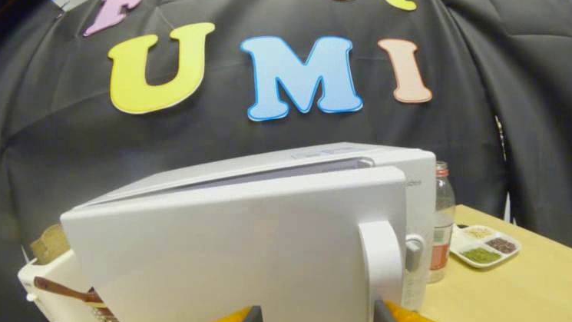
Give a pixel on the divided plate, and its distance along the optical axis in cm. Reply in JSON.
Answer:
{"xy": [484, 245], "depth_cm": 37.6}

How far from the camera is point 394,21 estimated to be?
0.803 meters

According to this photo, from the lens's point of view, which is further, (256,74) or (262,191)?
(256,74)

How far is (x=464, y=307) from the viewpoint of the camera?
24.1cm

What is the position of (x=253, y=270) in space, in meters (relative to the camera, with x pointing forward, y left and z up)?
(0.158, 0.025, -0.087)

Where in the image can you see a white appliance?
(54, 301)

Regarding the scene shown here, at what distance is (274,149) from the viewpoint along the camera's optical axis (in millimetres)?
690

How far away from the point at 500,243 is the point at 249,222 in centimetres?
55.8

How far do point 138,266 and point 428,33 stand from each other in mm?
1260

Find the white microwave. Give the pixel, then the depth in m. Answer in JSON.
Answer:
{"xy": [255, 226], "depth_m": 0.153}

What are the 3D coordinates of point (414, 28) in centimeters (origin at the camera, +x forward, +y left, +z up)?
(81.9, -51.7, 68.8)

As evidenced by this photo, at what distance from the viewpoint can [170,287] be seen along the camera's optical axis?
169 mm

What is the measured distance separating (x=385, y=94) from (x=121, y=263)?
845mm

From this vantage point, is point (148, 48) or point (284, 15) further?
point (284, 15)

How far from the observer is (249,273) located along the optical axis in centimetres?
15.9

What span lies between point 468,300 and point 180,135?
2.540 ft

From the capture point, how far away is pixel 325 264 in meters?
0.153

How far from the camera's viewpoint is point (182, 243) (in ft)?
0.526

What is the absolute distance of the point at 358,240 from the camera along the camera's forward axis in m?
0.149

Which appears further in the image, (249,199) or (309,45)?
(309,45)
